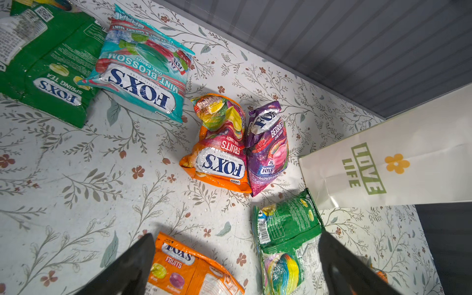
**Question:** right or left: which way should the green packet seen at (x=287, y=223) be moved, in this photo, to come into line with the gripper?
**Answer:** Left

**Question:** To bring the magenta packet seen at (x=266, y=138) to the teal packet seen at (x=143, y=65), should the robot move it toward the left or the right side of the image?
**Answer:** Left

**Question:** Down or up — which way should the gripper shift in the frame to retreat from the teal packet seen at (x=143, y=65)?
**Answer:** Down

